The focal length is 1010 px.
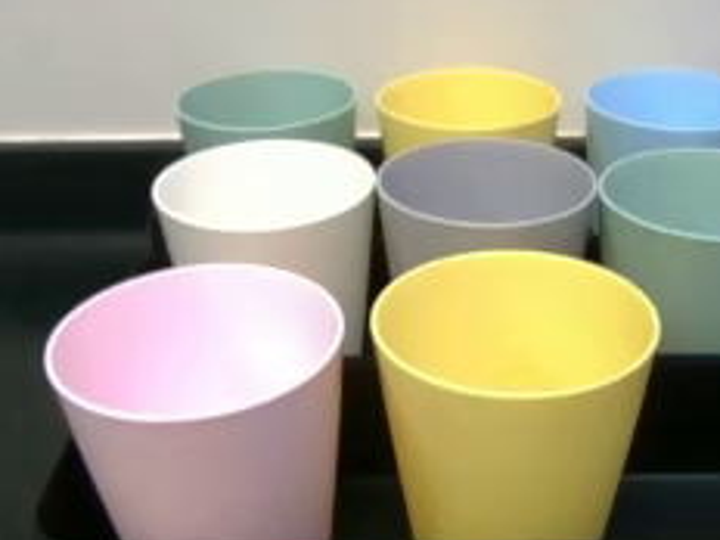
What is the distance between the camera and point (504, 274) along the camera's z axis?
29.1 cm

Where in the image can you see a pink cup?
(193,401)

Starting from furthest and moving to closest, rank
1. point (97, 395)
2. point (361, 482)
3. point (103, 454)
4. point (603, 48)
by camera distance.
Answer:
point (603, 48) → point (361, 482) → point (97, 395) → point (103, 454)

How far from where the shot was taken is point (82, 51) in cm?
48.1

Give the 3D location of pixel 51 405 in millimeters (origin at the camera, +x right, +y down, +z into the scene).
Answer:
(-115, 52, 388)

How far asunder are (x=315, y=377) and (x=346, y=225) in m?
0.092

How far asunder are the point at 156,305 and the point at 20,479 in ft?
0.346

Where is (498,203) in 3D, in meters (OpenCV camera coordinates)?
(0.051, -0.024, 0.367)

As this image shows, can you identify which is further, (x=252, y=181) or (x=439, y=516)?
(x=252, y=181)

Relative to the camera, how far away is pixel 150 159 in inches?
19.22

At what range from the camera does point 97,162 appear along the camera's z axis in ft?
1.612

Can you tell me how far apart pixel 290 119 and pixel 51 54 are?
0.397 ft

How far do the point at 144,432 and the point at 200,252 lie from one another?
98 millimetres

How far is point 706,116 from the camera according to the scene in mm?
424

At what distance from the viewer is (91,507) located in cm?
28.8

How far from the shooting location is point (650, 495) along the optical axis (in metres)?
0.321

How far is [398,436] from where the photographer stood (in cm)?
26.4

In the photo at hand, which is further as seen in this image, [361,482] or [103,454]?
[361,482]

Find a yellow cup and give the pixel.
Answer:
(513, 392)
